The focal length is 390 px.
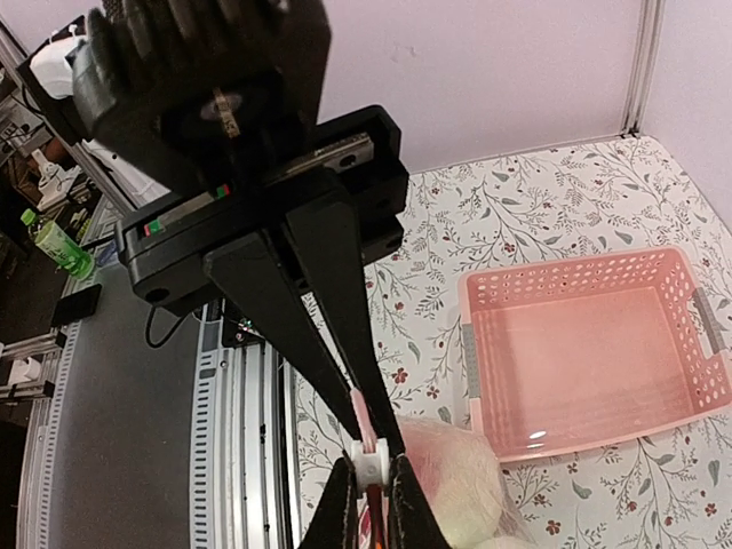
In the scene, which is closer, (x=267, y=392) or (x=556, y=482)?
(x=556, y=482)

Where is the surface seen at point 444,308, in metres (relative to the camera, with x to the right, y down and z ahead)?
(0.100, 0.046, 0.501)

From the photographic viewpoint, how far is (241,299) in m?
0.103

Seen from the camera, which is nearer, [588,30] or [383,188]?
[383,188]

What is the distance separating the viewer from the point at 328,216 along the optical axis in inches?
4.27

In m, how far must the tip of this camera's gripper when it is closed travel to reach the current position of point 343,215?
0.071

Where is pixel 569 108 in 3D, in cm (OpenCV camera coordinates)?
(37.5, -30.7, 61.8)

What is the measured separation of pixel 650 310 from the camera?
0.418m

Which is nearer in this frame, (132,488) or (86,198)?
(132,488)

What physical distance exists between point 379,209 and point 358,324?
0.185 feet

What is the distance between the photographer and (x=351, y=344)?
107 mm

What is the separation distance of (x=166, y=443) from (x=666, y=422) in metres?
0.651

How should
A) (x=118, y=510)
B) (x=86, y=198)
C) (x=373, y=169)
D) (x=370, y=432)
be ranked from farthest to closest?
(x=86, y=198)
(x=118, y=510)
(x=373, y=169)
(x=370, y=432)

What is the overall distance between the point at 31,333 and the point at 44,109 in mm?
755

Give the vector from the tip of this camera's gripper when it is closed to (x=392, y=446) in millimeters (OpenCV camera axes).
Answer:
(6, 0, 16)

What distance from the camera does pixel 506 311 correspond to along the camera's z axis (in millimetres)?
473

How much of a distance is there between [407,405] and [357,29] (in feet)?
1.687

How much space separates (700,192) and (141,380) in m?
0.993

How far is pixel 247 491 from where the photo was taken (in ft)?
1.356

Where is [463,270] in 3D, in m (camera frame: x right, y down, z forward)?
(0.132, -0.003, 0.527)

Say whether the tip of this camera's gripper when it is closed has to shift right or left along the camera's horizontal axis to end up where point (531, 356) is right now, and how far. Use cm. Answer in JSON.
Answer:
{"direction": "right", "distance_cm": 19.4}

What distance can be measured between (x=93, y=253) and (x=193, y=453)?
2.049 ft

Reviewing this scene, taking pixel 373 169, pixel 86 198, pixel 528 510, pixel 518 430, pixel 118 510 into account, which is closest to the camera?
pixel 373 169

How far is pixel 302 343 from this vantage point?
106 millimetres

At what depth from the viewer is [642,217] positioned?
50.1 cm

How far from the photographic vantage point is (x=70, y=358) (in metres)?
0.609

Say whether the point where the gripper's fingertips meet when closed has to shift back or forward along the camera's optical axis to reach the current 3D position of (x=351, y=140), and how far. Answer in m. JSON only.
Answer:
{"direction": "forward", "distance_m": 0.030}
